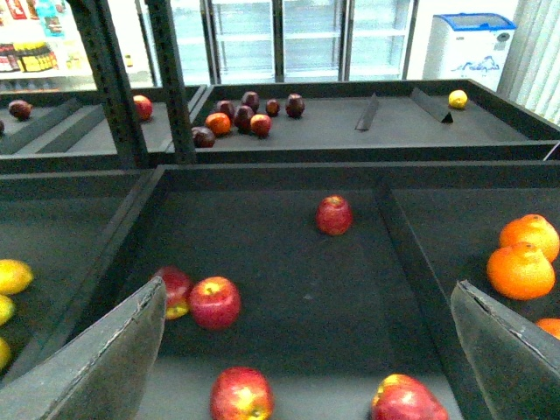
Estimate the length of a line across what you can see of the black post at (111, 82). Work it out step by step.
Physical span ≈ 7.3 cm
Endpoints: (97, 87), (127, 77)
Span in pixels = sqrt((127 - 97)^2 + (87 - 77)^2) = 32 px
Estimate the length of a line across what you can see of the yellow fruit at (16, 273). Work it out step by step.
Physical span ≈ 6.2 cm
Endpoints: (16, 260), (16, 293)
Span in pixels = 293 - 260 = 33 px
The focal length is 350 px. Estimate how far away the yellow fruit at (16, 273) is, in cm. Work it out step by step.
Depth = focal length * physical span / span in pixels = 350 * 6.2 / 33 = 65.8 cm
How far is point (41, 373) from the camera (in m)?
0.063
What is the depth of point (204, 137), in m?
1.110
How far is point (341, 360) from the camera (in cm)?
52.7
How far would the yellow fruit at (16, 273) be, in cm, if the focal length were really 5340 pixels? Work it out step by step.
Depth = focal length * physical span / span in pixels = 5340 * 6.2 / 33 = 1003.3 cm
